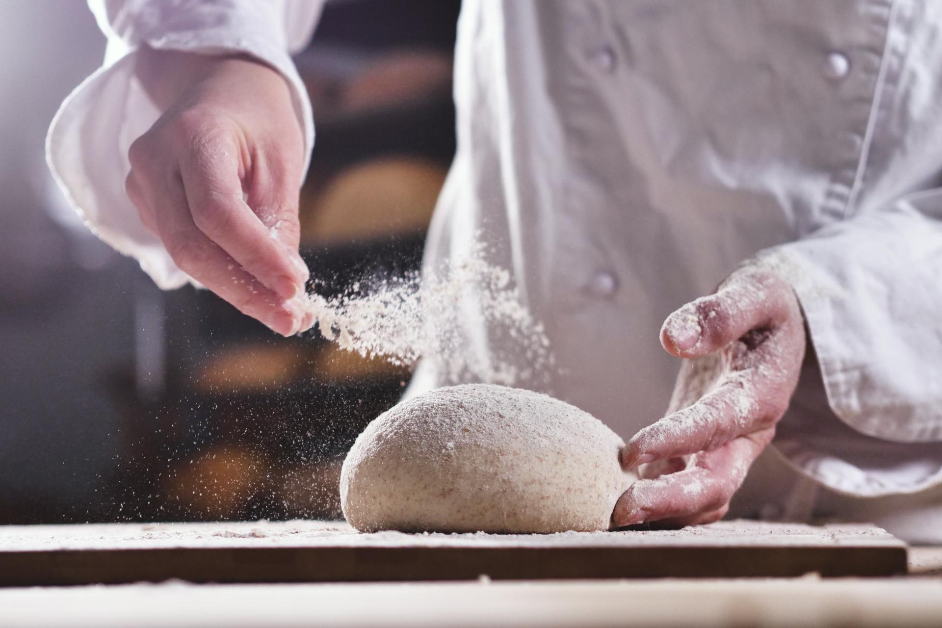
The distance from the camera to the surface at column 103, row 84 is 81.6 centimetres.
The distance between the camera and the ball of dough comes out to 64.0 centimetres.
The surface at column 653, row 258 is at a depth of 88.8 centimetres.
